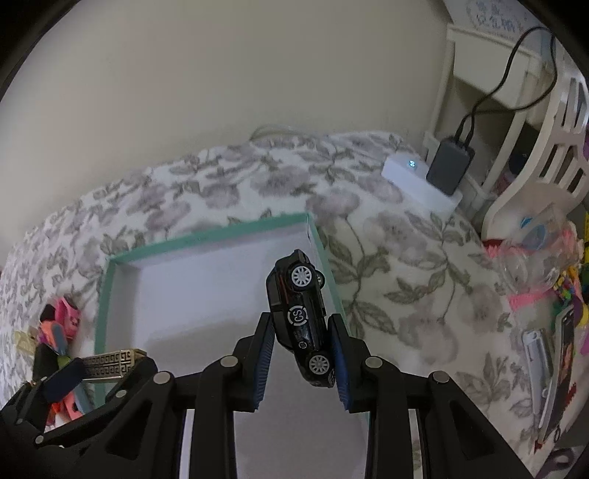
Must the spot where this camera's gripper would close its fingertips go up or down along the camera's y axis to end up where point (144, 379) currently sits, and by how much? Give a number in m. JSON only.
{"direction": "down", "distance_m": 0.035}

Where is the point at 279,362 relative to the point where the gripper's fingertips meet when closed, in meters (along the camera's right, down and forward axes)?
(-0.016, 0.046, 0.039)

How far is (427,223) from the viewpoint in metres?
0.249

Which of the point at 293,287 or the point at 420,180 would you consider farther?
the point at 420,180

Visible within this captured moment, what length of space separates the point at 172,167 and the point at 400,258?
37.9 centimetres

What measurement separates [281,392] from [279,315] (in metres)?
0.088

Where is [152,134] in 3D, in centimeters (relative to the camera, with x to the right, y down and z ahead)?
(-28.1, -24.1, 31.8)

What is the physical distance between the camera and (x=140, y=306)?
0.633ft

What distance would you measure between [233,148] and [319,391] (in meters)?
0.371

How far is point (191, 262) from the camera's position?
0.720 ft

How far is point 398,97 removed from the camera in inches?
13.25

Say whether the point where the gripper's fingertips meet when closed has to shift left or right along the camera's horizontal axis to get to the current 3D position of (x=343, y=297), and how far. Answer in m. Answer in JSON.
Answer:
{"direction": "right", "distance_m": 0.039}

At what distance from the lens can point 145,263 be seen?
214mm

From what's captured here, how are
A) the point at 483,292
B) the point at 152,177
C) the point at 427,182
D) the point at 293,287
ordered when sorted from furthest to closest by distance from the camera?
the point at 152,177 → the point at 427,182 → the point at 483,292 → the point at 293,287

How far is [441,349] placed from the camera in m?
0.167

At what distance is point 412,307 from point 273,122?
37.8 cm

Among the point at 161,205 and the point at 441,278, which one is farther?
the point at 161,205

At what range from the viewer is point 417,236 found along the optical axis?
0.777 ft

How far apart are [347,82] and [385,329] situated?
15.97 inches

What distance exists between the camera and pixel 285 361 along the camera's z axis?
16.9 cm

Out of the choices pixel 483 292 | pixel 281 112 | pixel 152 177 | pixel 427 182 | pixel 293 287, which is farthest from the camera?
pixel 281 112

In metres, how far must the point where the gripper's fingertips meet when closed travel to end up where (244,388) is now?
0.066

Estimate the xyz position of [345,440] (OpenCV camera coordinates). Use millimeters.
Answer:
(36, 139, 132)

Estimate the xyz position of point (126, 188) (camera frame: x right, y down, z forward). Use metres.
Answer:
(-0.315, -0.132, 0.312)

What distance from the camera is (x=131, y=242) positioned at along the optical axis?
0.240 metres

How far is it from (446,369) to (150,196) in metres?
0.438

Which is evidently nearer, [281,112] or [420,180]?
[420,180]
